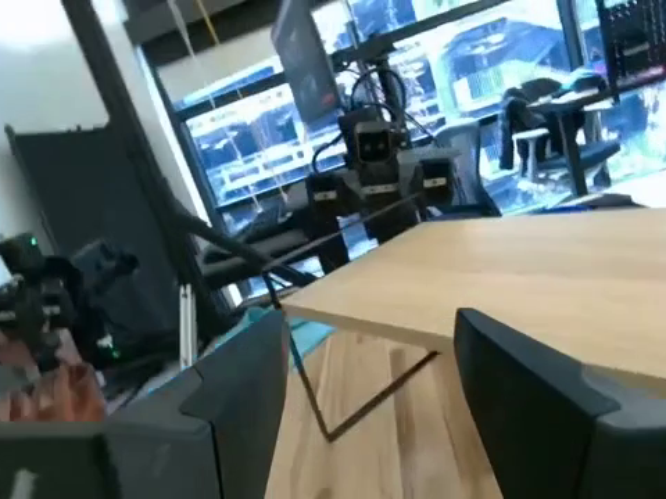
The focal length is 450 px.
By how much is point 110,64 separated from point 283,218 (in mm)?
675

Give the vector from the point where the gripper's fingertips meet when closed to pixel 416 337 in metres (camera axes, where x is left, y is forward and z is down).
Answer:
(-0.038, 0.153, 0.032)

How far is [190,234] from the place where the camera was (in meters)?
0.806

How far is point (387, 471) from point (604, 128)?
3923 mm

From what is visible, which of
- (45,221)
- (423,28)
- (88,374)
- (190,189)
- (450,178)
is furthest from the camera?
(190,189)

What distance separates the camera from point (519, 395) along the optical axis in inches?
3.03

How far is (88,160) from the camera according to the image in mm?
3617

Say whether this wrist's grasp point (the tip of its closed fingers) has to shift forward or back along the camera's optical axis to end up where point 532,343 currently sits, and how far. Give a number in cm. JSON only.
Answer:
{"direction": "back", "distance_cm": 2.3}

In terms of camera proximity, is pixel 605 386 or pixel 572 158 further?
pixel 572 158

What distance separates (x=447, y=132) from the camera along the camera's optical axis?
10.226 ft

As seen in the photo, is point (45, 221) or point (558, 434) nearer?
point (558, 434)

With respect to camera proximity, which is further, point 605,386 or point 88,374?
point 88,374

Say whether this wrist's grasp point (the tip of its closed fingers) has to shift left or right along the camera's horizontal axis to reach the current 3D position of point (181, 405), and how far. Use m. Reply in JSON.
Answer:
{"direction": "left", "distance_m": 0.031}

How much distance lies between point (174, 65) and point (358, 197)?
4337 millimetres

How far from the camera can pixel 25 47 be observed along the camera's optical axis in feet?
11.906

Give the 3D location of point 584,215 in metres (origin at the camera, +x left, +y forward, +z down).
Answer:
(-0.198, 0.354, -0.027)

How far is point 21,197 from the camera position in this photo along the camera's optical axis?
10.977ft

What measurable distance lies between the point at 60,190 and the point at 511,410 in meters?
4.005

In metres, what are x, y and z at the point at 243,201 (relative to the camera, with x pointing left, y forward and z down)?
(0.905, 4.564, -0.483)

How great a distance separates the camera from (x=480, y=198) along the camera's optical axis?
9.588 feet

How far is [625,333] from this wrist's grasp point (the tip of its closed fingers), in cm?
14.3

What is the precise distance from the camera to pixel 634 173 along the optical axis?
3.601 metres

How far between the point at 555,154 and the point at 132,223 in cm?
334.2

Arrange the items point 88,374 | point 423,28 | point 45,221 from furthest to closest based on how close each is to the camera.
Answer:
1. point 423,28
2. point 45,221
3. point 88,374

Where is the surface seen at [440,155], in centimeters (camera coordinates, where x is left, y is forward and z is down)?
(-14.0, 59.2, -12.3)

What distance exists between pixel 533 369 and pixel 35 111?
4.421m

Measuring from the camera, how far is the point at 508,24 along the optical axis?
3.812m
